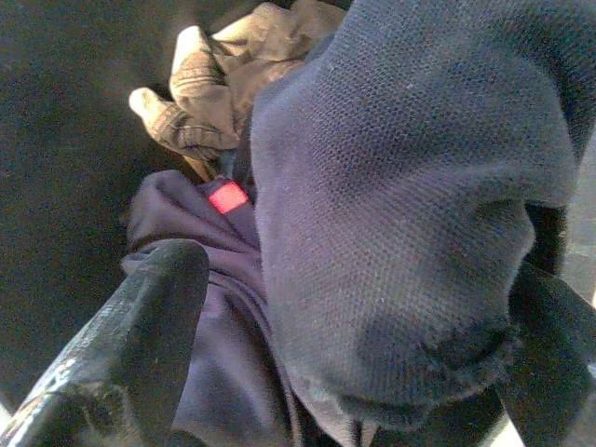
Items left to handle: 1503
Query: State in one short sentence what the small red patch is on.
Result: The small red patch is on the dark purplish fabric.
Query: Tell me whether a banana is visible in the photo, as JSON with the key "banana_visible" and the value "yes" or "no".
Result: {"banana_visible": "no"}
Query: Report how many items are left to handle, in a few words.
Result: 1503 items left
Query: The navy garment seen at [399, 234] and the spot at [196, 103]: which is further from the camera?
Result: That would be the spot at [196, 103].
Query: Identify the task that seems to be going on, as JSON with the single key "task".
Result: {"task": "picking up clothes with a gripper"}
